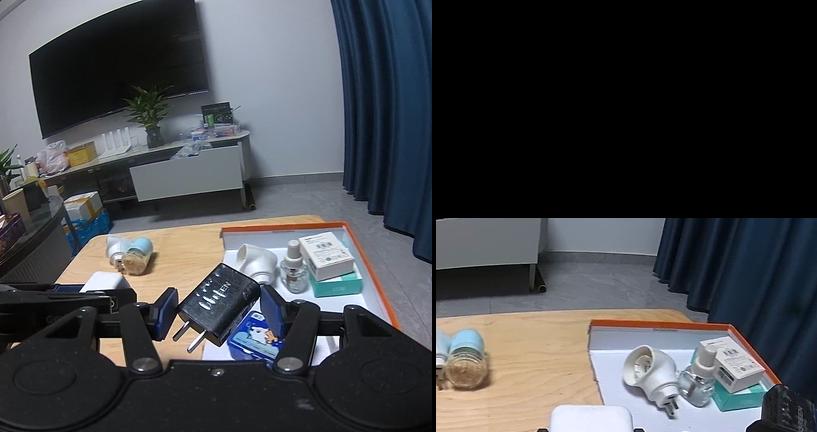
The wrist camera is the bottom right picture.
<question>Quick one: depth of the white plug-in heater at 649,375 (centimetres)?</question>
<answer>33.2 centimetres</answer>
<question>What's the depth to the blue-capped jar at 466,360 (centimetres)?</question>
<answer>31.7 centimetres</answer>
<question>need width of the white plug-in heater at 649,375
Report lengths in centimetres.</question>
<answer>5.2 centimetres</answer>
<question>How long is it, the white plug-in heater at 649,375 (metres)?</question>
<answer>0.074 metres</answer>
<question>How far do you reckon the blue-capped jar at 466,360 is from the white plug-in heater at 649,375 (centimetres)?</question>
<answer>19.8 centimetres</answer>
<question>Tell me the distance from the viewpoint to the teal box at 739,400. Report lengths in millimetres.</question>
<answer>344 millimetres</answer>
